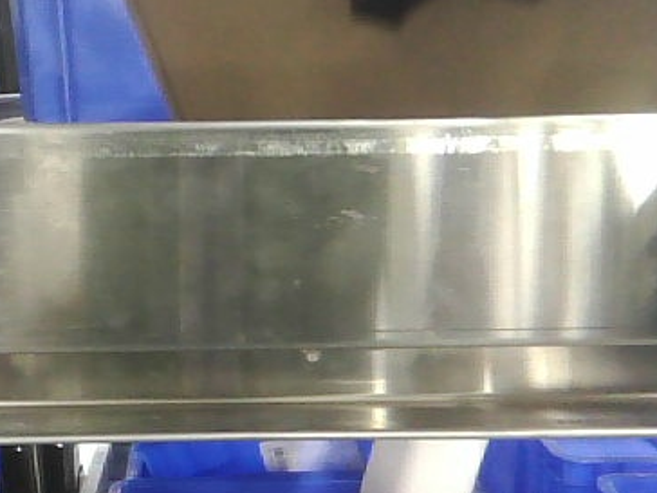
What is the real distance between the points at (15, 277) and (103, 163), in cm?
4.4
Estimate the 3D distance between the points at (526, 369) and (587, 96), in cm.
16.3
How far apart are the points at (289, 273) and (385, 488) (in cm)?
62.9
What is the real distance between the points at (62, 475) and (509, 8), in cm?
101.9
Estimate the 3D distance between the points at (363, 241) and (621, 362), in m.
0.11
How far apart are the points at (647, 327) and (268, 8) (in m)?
0.19
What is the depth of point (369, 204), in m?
0.26
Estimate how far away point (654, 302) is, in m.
0.27
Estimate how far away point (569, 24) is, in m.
0.35
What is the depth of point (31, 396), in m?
0.31
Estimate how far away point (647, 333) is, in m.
0.27
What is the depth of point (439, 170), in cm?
25.9
